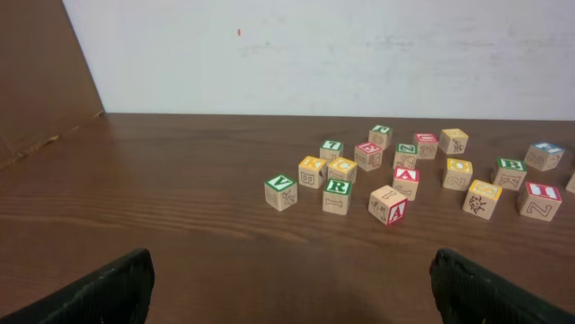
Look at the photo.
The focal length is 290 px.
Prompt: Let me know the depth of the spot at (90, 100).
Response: 63.7 cm

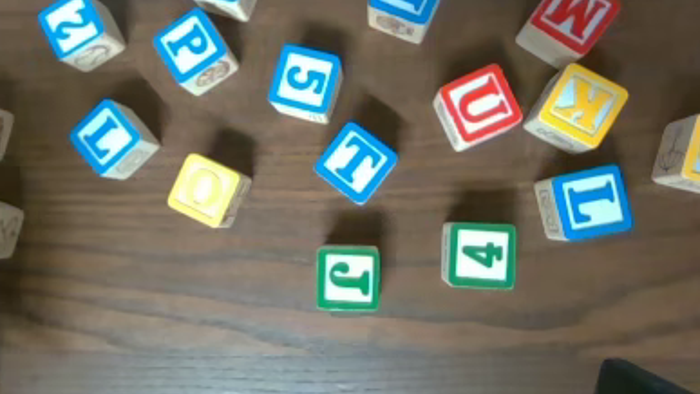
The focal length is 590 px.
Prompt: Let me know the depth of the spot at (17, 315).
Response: 32.2 cm

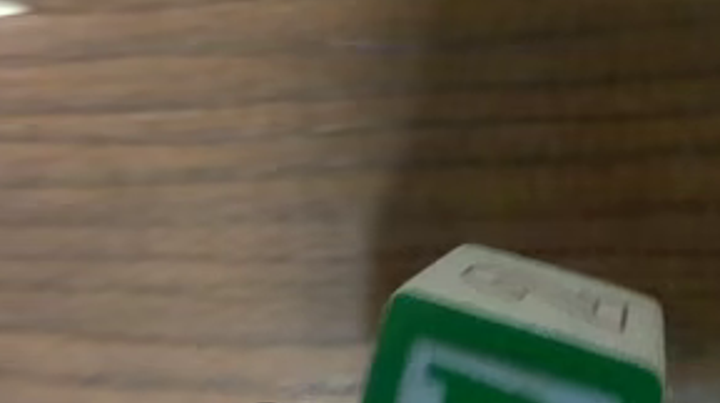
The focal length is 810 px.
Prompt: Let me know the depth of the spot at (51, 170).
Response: 13.6 cm

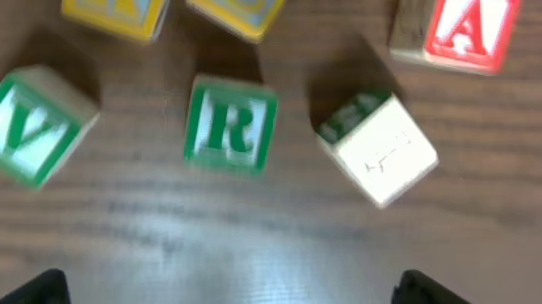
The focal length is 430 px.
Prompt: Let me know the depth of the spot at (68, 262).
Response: 18.2 cm

